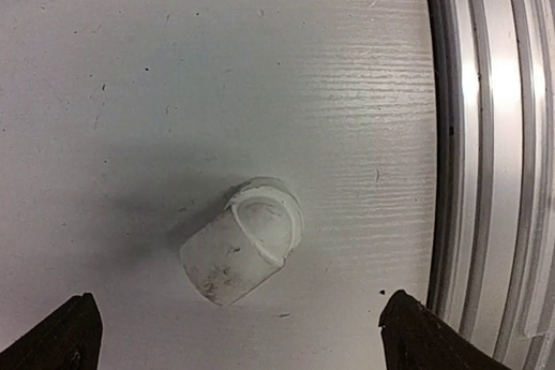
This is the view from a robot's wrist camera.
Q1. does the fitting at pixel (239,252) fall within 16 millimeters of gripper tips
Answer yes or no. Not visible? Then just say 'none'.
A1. no

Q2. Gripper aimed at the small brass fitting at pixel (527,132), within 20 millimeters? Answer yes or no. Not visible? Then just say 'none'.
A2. none

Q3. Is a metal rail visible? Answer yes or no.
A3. yes

